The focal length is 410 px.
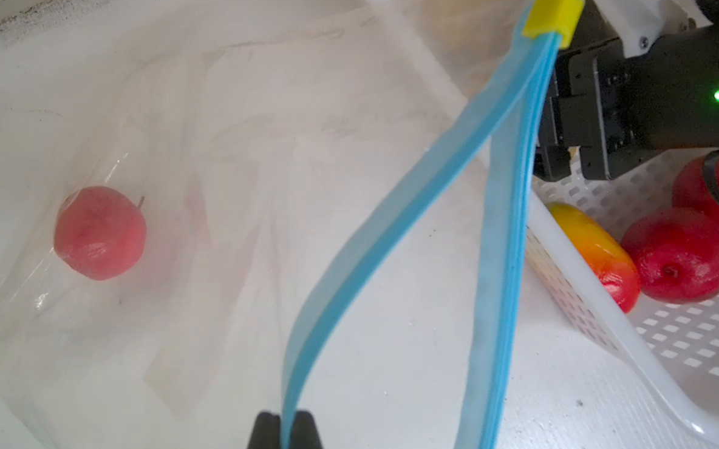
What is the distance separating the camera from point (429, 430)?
0.322 m

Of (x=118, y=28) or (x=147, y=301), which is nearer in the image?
(x=147, y=301)

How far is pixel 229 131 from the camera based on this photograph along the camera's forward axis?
33.1 centimetres

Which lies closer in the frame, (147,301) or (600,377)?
(147,301)

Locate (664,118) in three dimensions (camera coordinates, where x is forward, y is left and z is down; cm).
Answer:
(23.5, -15.0, -5.1)

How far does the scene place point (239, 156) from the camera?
32.9 cm

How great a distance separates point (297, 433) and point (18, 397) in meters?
0.324

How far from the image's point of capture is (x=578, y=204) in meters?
0.362

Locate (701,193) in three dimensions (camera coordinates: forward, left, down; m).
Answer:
(0.334, -0.233, -0.022)

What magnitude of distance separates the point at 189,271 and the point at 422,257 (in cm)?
18.7

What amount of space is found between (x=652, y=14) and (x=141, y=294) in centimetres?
36.6

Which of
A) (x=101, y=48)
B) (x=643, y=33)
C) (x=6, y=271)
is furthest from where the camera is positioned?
(x=101, y=48)

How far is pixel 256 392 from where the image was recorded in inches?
11.99

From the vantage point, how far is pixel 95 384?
0.285 metres

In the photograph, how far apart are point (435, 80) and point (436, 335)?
181mm

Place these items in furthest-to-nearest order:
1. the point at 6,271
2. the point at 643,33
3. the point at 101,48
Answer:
1. the point at 101,48
2. the point at 6,271
3. the point at 643,33

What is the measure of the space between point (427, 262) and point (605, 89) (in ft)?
0.526

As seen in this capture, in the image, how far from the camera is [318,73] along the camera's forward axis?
351mm

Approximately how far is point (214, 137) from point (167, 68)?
2.98 inches

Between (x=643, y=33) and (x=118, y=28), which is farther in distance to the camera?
(x=118, y=28)

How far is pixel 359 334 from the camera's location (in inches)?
12.76

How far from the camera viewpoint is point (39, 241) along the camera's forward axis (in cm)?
29.3

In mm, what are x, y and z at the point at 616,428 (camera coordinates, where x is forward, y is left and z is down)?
(343, -181, 138)
